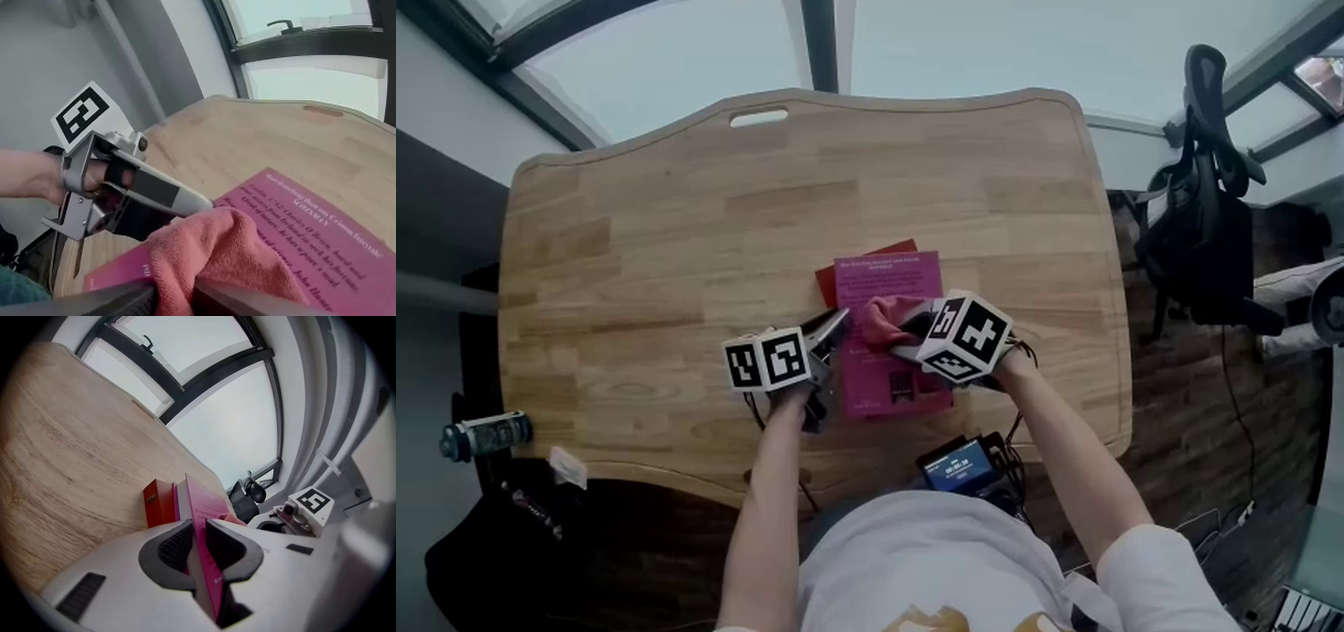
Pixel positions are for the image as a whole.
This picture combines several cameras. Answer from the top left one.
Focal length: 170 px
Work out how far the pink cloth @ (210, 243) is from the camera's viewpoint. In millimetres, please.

100 mm.

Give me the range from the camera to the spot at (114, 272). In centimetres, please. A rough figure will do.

12 cm.

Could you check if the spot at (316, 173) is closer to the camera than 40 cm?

Yes.

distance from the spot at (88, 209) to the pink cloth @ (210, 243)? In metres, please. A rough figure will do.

0.12 m.

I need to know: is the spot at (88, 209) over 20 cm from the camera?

No.

